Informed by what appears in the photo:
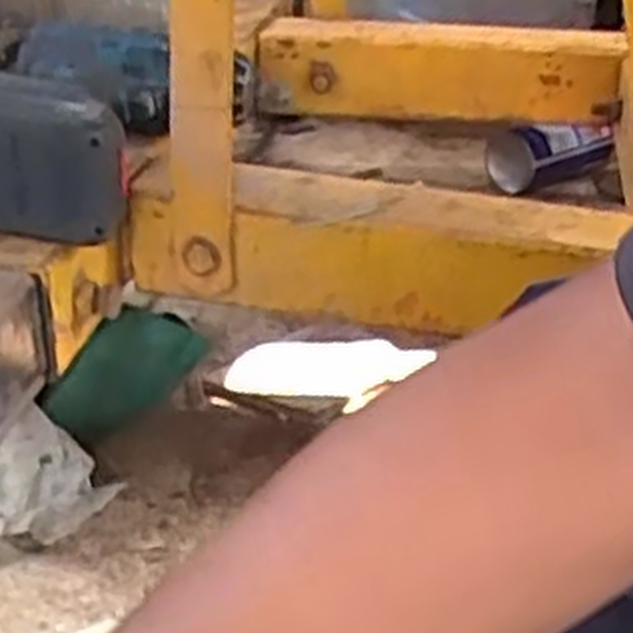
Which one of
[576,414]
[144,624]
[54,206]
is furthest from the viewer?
[54,206]

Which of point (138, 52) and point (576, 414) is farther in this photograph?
point (138, 52)

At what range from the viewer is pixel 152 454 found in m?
0.77

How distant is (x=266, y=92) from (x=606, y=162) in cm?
54.0

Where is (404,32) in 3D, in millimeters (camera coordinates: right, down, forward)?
(82, -259, 1088)

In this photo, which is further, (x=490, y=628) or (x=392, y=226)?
(x=392, y=226)

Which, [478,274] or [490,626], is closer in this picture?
[490,626]

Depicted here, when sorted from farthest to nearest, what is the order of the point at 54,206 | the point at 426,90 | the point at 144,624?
the point at 426,90
the point at 54,206
the point at 144,624

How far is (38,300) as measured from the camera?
0.64m

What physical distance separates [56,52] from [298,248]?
222 mm

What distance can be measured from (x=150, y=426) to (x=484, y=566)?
0.53 meters

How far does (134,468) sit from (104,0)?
103.2 centimetres

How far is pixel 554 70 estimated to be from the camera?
1.07 meters

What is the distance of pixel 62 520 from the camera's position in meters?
0.66

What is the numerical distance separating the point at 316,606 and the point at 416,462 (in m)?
0.05

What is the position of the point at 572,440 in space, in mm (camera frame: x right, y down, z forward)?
(68, 33, 300)

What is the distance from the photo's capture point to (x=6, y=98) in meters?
0.64

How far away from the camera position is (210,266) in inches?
28.63

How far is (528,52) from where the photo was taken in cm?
106.5

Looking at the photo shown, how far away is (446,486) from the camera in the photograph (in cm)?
30.4

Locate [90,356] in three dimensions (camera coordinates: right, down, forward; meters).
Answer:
(-0.138, 0.025, 0.713)

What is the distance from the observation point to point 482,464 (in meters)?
0.30

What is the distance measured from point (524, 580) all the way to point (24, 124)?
42.4 cm
